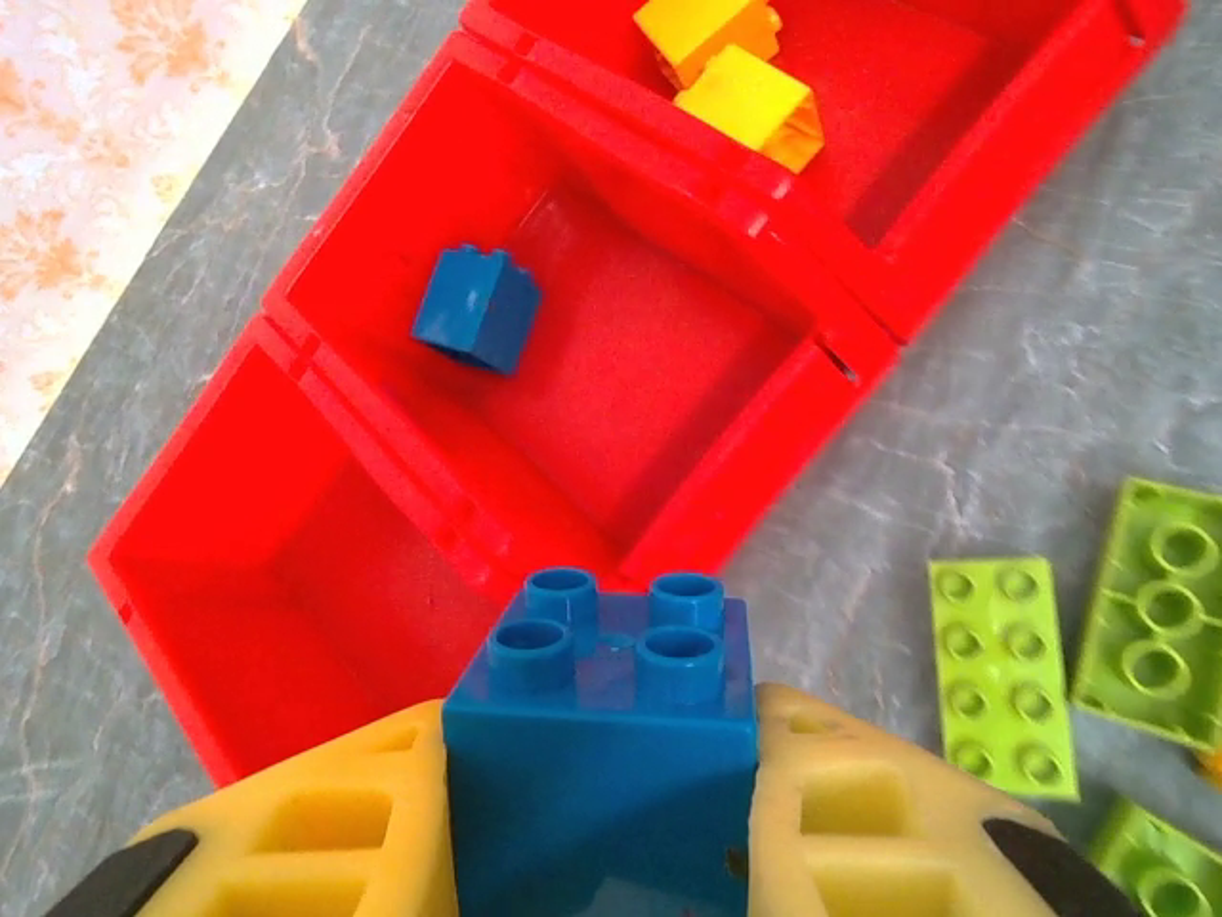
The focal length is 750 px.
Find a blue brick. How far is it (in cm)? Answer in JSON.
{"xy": [602, 736], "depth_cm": 7.1}
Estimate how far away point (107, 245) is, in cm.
44.0
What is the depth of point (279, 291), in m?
0.266
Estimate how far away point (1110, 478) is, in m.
0.222
